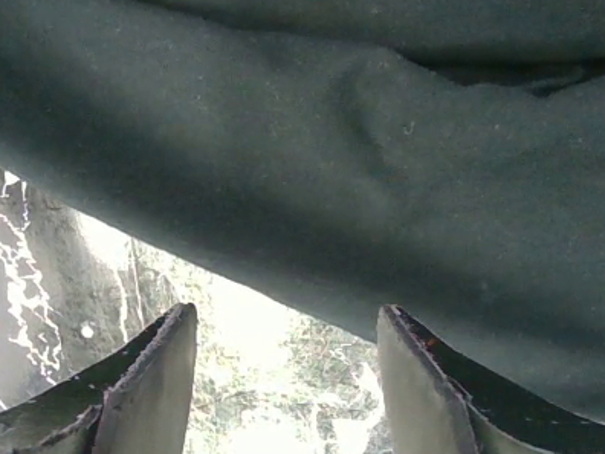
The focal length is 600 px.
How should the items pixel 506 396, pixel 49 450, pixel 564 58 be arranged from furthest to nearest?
pixel 564 58
pixel 506 396
pixel 49 450

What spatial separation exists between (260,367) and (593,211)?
137 mm

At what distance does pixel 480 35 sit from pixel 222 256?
11.4cm

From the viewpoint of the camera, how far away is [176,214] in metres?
0.217

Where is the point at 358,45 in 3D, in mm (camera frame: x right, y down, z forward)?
(17, -55, 184)

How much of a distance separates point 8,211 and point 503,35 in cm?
20.0

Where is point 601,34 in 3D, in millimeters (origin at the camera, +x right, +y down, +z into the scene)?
(83, -53, 167)

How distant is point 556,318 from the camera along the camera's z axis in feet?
0.664

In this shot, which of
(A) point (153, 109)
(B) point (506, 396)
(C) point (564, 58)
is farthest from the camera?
(A) point (153, 109)

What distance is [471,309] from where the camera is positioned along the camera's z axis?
0.208 metres

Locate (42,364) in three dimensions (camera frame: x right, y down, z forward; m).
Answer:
(-0.122, 0.064, 0.275)

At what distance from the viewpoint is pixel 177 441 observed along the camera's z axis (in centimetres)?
12.6

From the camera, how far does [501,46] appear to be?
6.87 inches

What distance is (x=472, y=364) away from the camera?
10.3cm

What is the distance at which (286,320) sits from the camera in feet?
0.760

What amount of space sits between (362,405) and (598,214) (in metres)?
0.113

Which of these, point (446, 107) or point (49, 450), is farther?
point (446, 107)

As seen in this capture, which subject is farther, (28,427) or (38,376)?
(38,376)

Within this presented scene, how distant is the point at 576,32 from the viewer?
0.552ft

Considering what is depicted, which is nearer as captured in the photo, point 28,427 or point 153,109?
point 28,427

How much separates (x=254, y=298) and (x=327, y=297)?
0.099ft

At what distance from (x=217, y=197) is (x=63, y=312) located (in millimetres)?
101

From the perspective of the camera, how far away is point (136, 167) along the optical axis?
214 mm
